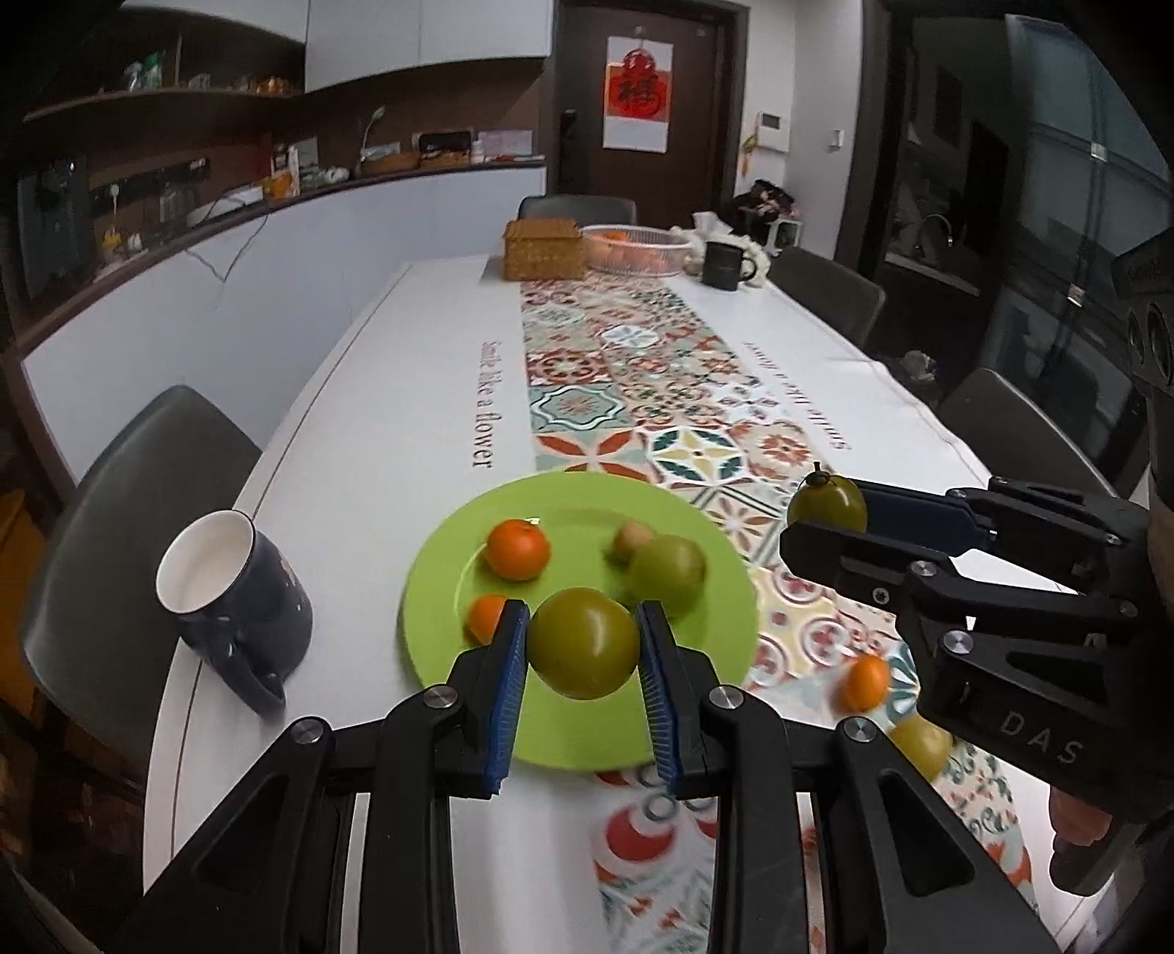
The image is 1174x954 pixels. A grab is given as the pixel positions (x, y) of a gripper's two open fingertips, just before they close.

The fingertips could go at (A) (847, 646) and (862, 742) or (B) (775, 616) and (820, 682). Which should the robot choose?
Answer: A

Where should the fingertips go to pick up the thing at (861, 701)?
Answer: [[835, 660], [882, 723]]

